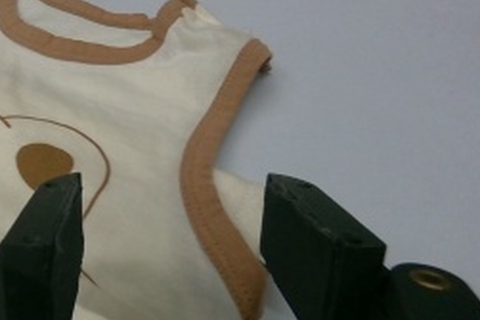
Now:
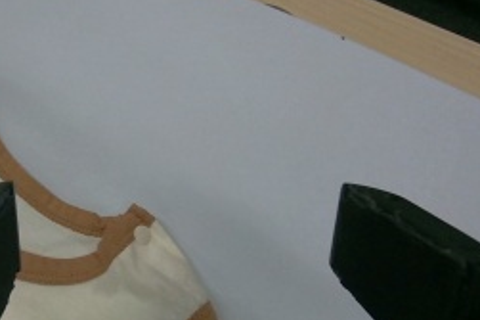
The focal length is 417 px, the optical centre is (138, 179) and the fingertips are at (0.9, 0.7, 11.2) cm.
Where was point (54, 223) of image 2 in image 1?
[111, 27]
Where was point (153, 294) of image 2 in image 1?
[210, 42]
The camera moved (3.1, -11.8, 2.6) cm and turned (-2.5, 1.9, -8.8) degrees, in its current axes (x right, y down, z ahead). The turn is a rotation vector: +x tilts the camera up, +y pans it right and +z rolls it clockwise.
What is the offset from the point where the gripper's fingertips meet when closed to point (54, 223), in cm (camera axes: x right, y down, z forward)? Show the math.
Match in image 1: (111, 27)
Lens distortion: small
Corrected for the turn = (111, 27) rotated by (2.5, -1.9, 8.8) degrees = (122, 2)
Shift in y = 2 − 223 = -221 px
Pixels from centre = 2 − 179 = -177 px
Depth = (focal length × move down − pixels from centre × move ahead) ÷ shift = (417 × (-11.8) − (-177) × 2.6) ÷ (-221) = (-4920.6 − (-460.2)) ÷ (-221) = -4460.4 ÷ (-221) = 20.2 cm
Right of the camera = (x − centre x) × depth ÷ focal length = (54 − 138) × 20.2 ÷ 417 = -4.1 cm
Down from the camera = (y − centre y) × depth ÷ focal length = (223 − 179) × 20.2 ÷ 417 = 2.1 cm
Offset = (right, down, depth) − fingertips = (-4.1, 2.1, 20.2) − (0.9, 0.7, 11.2) = (-5.0, 1.4, 9.0) cm
Would the fingertips close on that exact spot? no
